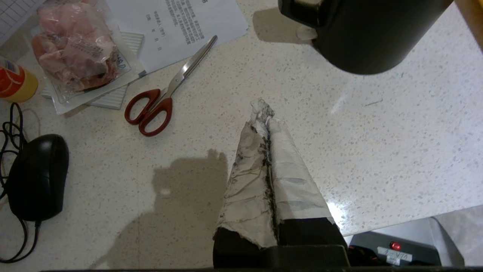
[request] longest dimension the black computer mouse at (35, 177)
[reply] Roughly 115 mm
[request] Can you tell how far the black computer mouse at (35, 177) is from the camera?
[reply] Roughly 320 mm
